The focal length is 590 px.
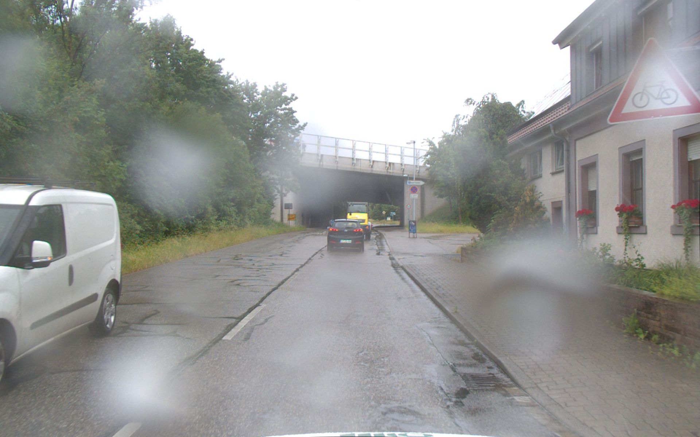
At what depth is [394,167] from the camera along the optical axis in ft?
258

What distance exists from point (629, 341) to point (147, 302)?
7454mm

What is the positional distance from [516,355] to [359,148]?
70.5 metres

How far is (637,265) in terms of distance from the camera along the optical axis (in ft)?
35.0

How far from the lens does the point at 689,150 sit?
10.8 meters

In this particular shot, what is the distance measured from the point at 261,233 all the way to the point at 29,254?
37395 millimetres

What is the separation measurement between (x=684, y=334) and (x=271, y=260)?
49.4 ft

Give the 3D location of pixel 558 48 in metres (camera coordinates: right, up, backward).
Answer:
(1.95, 1.53, -5.65)

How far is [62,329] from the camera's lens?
19.9 feet

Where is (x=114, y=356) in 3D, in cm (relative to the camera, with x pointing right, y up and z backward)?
(-256, -143, -623)

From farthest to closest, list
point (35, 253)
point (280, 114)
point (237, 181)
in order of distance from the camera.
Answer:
point (280, 114) > point (237, 181) > point (35, 253)

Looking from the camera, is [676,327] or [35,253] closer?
[35,253]

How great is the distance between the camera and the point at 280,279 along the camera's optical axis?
13.9 metres

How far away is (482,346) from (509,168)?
12309 millimetres

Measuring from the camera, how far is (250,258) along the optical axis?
2070cm

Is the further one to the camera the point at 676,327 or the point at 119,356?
the point at 676,327

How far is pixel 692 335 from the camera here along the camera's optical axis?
6.32 m

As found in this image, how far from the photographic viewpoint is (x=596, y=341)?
273 inches

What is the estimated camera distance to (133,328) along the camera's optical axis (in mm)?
7592

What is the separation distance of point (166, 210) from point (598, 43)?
2316cm

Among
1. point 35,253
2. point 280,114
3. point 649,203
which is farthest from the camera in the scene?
point 280,114

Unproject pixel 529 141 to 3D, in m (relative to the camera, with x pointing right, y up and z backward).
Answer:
(5.66, 2.30, -19.20)

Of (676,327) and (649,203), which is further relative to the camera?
(649,203)
